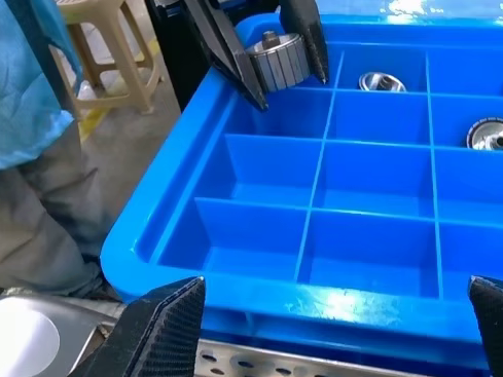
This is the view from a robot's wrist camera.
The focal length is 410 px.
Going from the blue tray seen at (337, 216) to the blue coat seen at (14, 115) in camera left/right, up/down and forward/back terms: 0.44m to the left, 0.19m up and 0.44m forward.
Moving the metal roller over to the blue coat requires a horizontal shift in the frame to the left.
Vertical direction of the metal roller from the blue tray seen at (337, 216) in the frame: up
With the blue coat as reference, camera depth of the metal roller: closer.
